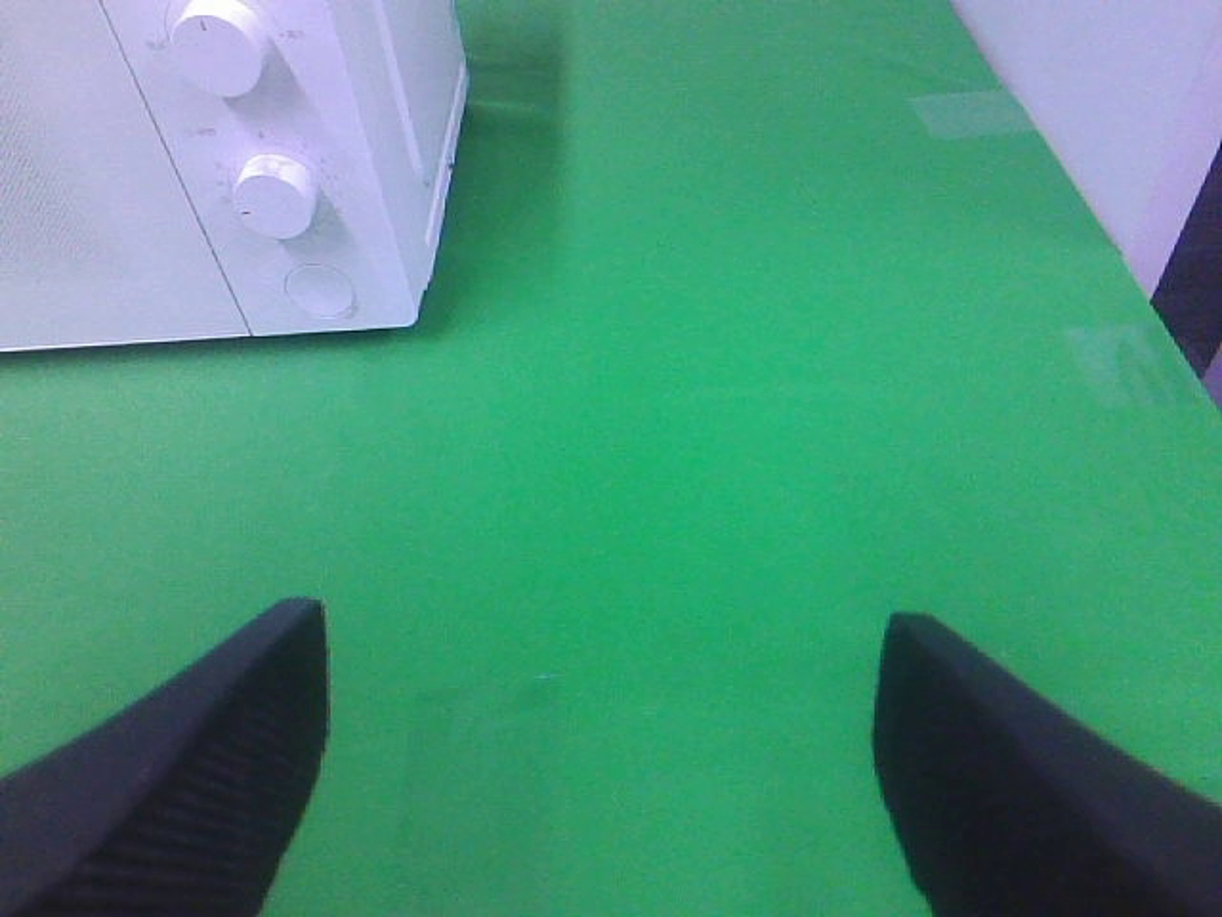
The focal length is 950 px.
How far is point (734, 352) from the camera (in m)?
0.511
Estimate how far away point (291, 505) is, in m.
0.459
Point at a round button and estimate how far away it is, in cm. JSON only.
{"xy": [277, 190], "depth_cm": 43.7}
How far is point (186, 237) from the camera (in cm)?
47.4
